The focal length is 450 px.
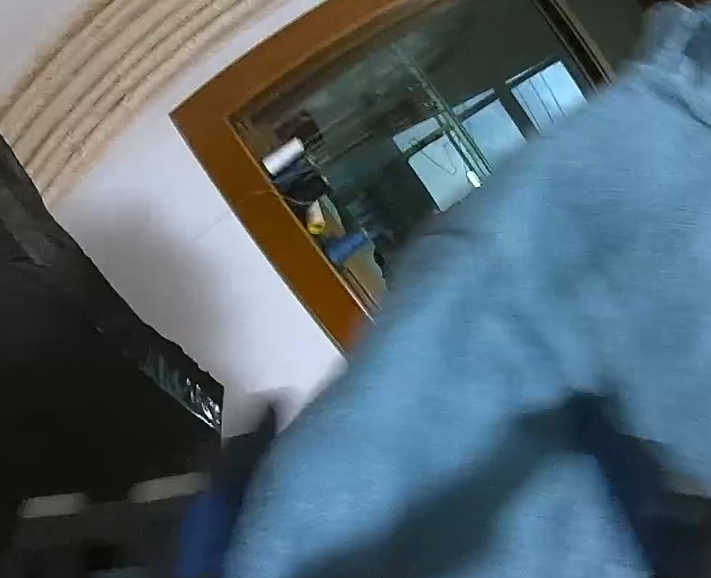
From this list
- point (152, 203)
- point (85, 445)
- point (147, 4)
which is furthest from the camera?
point (152, 203)

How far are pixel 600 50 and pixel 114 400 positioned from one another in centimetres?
164.2

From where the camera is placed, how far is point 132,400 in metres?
0.474

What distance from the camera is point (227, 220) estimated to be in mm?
1146

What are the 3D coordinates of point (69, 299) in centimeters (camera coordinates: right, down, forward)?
(-34.4, 1.4, 45.8)

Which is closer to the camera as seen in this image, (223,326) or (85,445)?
(85,445)

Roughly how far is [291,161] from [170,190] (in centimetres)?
34.2

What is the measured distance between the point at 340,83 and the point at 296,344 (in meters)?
0.769

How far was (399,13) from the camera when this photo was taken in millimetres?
1131

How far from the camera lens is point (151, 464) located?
0.436 metres

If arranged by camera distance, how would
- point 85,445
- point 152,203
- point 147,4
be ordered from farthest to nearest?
point 152,203, point 147,4, point 85,445

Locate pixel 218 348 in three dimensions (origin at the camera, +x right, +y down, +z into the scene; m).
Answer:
(-0.382, 0.163, 1.203)

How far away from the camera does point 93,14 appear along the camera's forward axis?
836 mm

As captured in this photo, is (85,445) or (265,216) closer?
(85,445)

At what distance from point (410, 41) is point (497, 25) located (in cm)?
30.2

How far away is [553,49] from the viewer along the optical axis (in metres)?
1.268

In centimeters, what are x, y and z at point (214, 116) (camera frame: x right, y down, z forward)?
(-39.1, -45.2, 110.2)

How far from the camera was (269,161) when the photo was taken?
1.186 meters

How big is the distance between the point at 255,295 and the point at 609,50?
141.5 centimetres

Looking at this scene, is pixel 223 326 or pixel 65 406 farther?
pixel 223 326

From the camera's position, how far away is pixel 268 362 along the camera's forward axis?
121.9cm

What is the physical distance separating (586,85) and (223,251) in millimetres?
1321

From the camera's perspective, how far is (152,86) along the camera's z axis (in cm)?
98.0
